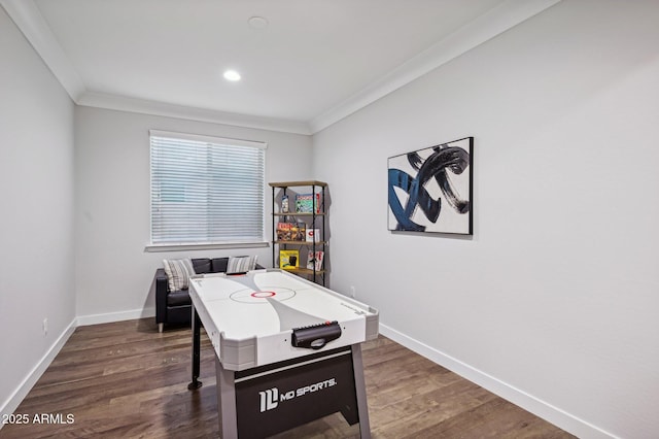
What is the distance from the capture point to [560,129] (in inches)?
76.5

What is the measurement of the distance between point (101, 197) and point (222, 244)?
1.49 meters

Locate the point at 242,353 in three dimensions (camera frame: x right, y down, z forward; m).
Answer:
(-0.35, 0.54, 1.31)

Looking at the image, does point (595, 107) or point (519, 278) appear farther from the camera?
point (519, 278)

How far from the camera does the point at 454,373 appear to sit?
104 inches

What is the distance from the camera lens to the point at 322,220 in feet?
15.4

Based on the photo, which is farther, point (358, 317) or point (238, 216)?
point (238, 216)

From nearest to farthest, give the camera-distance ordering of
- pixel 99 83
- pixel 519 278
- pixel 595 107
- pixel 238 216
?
pixel 595 107, pixel 519 278, pixel 99 83, pixel 238 216

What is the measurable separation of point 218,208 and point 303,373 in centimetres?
331

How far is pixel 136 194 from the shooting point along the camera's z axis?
3969mm

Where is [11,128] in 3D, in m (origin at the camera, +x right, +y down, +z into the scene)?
(-2.02, -0.58, 2.08)

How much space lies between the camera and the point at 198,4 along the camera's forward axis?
2.12 m

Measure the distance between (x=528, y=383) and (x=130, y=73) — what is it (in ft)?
13.7

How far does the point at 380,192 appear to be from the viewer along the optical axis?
11.5ft

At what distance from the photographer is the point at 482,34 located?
2352mm

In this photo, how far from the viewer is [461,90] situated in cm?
256

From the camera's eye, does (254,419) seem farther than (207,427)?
No

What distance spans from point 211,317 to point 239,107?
3.22 metres

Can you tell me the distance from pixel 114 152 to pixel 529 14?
4.22 m

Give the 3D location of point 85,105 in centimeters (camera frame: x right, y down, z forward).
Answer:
(-273, -128, 367)

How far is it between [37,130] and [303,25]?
2173mm

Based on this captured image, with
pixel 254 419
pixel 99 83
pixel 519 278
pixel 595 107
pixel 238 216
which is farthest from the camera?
pixel 238 216

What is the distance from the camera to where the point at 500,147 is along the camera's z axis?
7.48 ft
